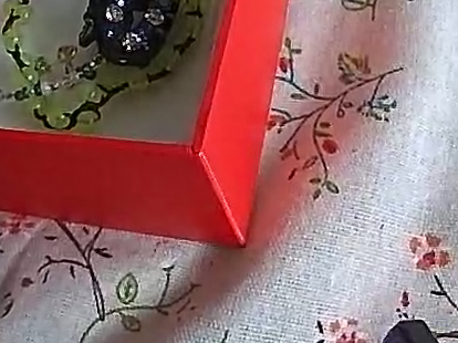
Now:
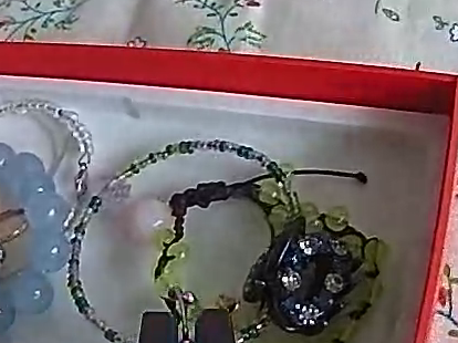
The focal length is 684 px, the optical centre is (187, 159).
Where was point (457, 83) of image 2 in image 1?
out of view
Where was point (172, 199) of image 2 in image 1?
out of view
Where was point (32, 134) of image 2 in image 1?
out of view
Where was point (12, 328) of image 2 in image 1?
out of view
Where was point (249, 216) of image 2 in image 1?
out of view
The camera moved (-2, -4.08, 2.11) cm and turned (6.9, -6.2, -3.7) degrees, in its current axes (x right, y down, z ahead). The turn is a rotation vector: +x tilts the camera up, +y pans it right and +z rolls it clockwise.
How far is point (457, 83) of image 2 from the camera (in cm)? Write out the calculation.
In image 1: out of view, so can't triangulate
Depth ≈ 14.8 cm
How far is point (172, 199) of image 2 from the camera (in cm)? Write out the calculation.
In image 1: out of view, so can't triangulate
Depth ≈ 17.4 cm
